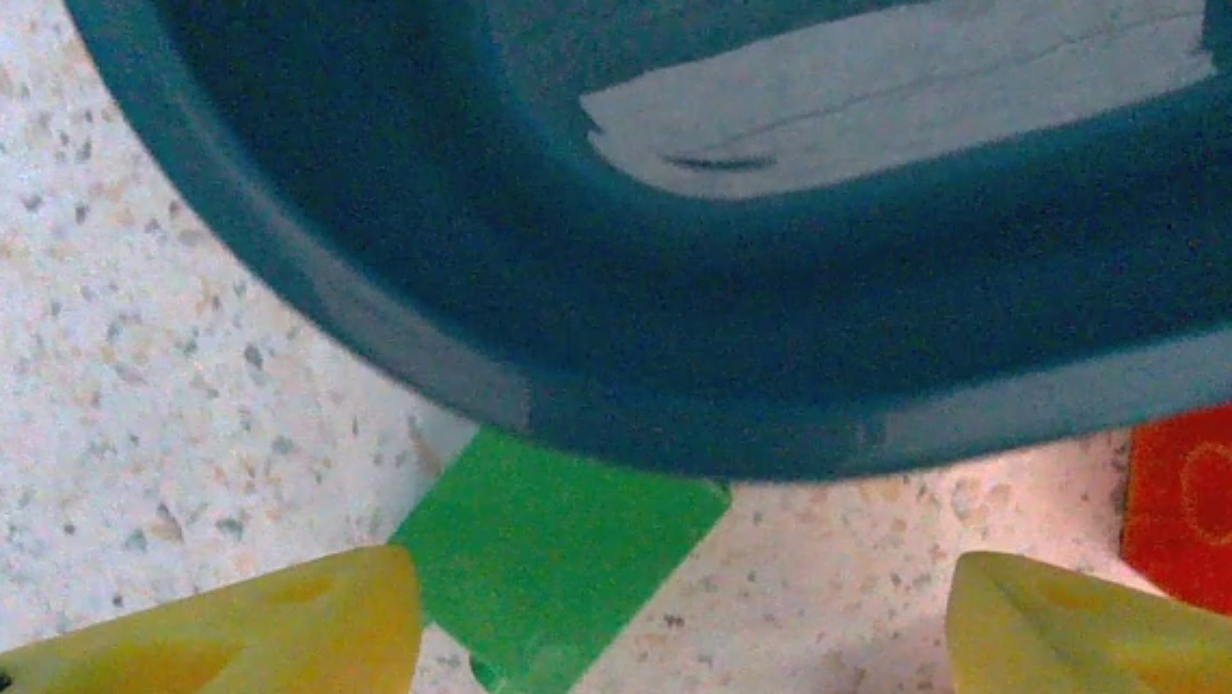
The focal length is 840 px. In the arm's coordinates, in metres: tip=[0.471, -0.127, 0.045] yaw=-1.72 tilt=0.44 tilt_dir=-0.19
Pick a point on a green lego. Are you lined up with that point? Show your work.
Green lego: at (537, 545)
Where the gripper would land: (679, 545)
Offset right in the image ≈ -0.018 m
Offset up in the image ≈ 0.000 m
Image right, in the arm's axes = (cos(yaw), sin(yaw)) = (cos(-1.72), sin(-1.72)) = (-0.149, -0.989)
Image up, in the arm's axes = (-sin(yaw), cos(yaw)) = (0.989, -0.149)
Move = offset right × image right + offset up × image up = -0.018 × (-0.149, -0.989) + 0.000 × (0.989, -0.149) = (0.003, 0.018) m
Target = tip + move = (0.471, -0.127) + (0.003, 0.018) = (0.474, -0.109) m
Distance to move = √(0.003² + 0.018²) = 0.018 m
Lined up (within 0.02 m)? 0.018 < 0.02, so yes
